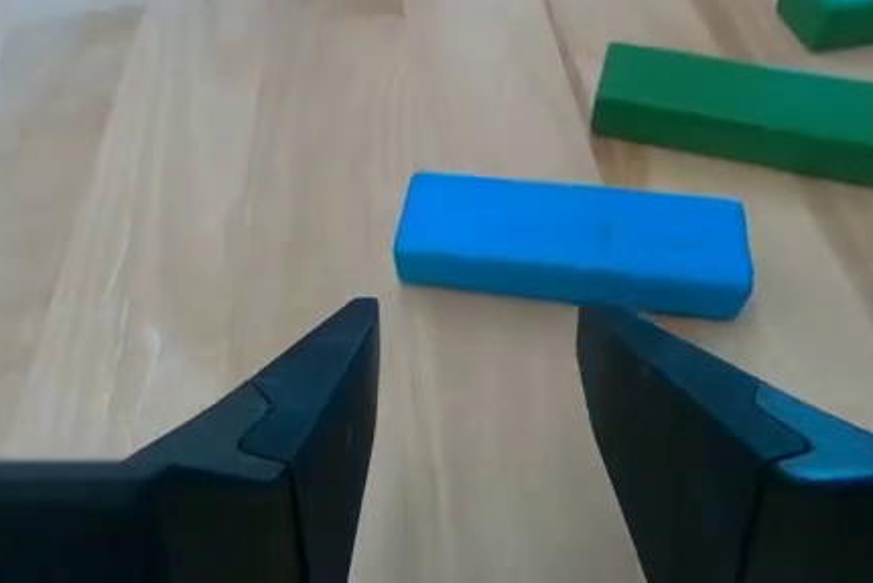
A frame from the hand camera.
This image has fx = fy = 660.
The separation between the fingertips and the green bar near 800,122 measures 0.11 m.
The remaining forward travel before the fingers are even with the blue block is 0.04 m.
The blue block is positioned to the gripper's right.
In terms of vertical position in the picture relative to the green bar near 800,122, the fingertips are further down.
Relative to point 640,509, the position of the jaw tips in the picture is higher.
